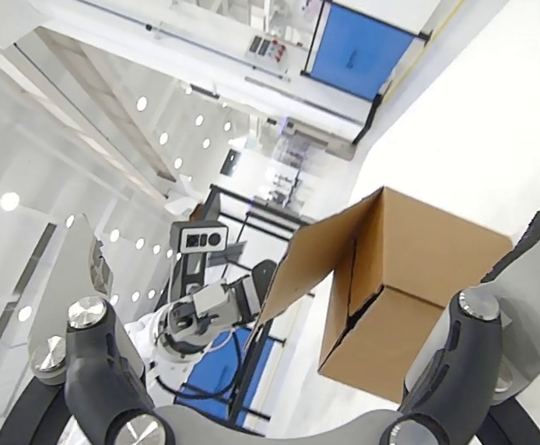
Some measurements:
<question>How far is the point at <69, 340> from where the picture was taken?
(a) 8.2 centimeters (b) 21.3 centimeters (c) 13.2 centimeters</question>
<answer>(a)</answer>
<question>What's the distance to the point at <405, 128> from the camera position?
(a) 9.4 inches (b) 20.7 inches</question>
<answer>(b)</answer>
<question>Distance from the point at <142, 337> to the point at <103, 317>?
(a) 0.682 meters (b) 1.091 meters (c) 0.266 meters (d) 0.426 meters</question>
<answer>(d)</answer>
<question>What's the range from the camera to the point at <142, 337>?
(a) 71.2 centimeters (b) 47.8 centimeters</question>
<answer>(b)</answer>
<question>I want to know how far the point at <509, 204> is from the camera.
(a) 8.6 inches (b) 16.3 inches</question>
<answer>(a)</answer>
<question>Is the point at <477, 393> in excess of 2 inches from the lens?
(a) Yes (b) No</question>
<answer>(a)</answer>
